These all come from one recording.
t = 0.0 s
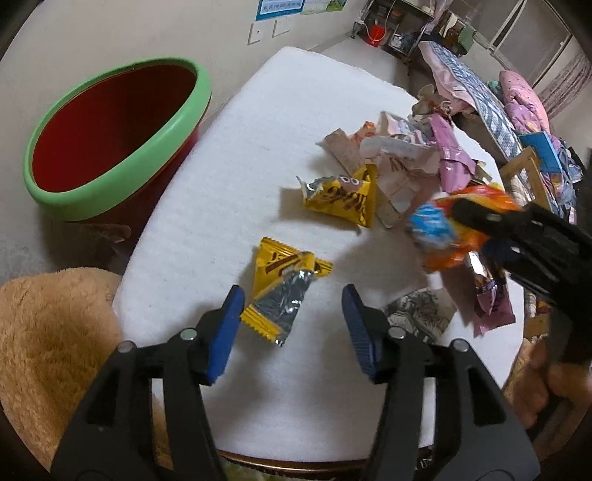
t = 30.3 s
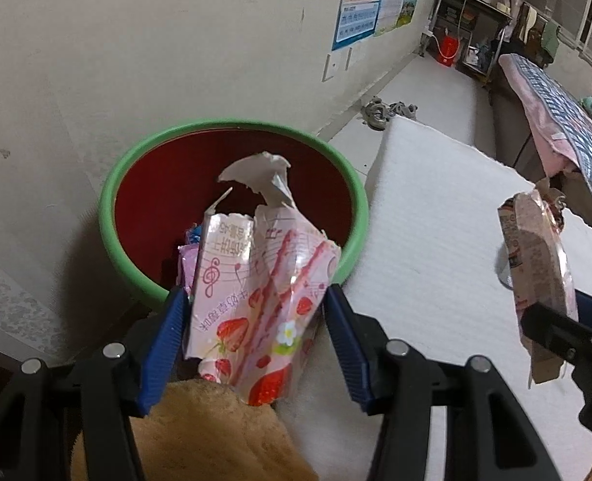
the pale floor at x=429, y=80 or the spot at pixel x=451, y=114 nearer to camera The spot at pixel x=451, y=114.
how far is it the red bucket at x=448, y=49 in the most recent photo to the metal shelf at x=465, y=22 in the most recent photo 36.7 cm.
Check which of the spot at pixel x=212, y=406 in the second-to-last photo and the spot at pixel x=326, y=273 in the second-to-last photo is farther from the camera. The spot at pixel x=326, y=273 in the second-to-last photo.
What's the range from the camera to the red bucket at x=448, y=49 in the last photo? 196.9 cm.
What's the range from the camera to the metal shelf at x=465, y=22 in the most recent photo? 181.0 cm.
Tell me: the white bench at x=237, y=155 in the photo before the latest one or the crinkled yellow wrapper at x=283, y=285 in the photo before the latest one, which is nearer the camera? The crinkled yellow wrapper.
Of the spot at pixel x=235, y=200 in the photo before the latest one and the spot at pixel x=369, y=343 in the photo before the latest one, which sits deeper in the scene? The spot at pixel x=235, y=200 in the photo before the latest one.
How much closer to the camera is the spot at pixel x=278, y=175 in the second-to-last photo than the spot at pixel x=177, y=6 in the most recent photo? 7.9 cm.
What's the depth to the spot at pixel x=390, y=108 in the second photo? 124.5 cm.
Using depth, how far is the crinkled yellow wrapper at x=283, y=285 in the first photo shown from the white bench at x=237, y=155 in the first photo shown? 12.8 cm.
